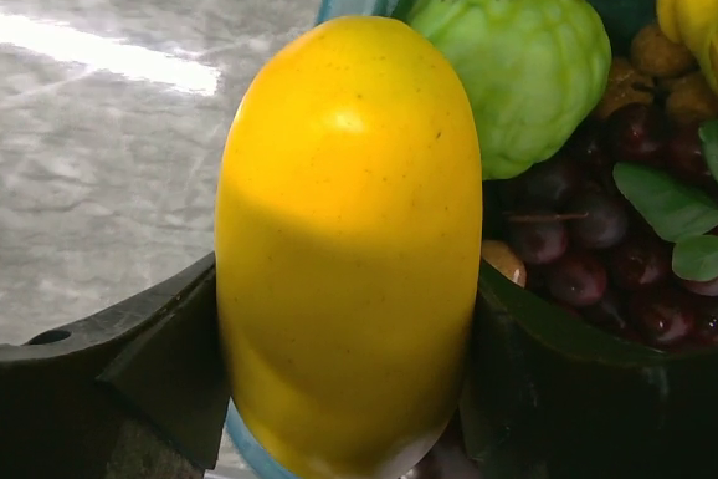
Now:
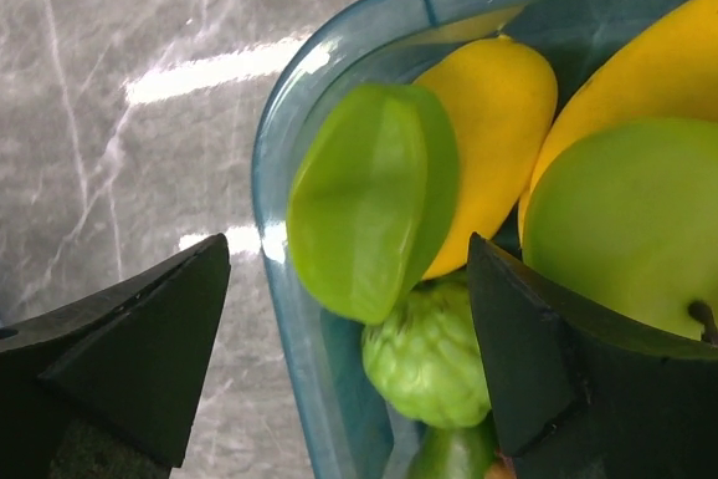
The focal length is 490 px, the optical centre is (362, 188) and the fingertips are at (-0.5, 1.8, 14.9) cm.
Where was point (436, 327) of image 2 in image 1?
[558, 8]
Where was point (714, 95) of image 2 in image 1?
out of view
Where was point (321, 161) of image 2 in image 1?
out of view
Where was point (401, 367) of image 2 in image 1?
[490, 45]
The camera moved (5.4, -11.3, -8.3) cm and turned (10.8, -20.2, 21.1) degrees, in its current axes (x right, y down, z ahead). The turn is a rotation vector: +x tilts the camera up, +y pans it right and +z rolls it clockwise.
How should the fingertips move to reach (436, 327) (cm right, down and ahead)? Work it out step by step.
Same point in image 1: (558, 8)
Lens distortion: small
With the camera's turn undone = (558, 8) rotated by (-10.8, 20.2, -21.1) degrees = (693, -18)
Disparity in y = -18 − 327 = -345 px
Pixels from centre = -18 − 188 = -206 px
Depth = (focal length × move down − pixels from centre × move ahead) ÷ disparity = (490 × (-11.3) − (-206) × (-8.3)) ÷ (-345) = (-5537 − 1709.8) ÷ (-345) = -7246.8 ÷ (-345) = 21.0 cm
Right of the camera = (x − centre x) × depth ÷ focal length = (436 − 362) × 21.0 ÷ 490 = 3.2 cm
Down from the camera = (y − centre y) × depth ÷ focal length = (327 − 188) × 21.0 ÷ 490 = 6.0 cm
From the fingertips = (right, down, depth) − fingertips = (3.2, 6.0, 21.0) − (-0.5, 1.8, 14.9) = (3.7, 4.2, 6.1) cm
Between the fingers? no
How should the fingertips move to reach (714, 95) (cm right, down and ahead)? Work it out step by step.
Same point in image 1: out of view, so can't triangulate
Depth by eye ≈ 13.8 cm
Right of the camera ≈ 10.1 cm
Down from the camera ≈ -2.7 cm
From the fingertips = (right, down, depth) − fingertips = (10.1, -2.7, 13.8) − (-0.5, 1.8, 14.9) = (10.6, -4.5, -1.1) cm
Between the fingers? no
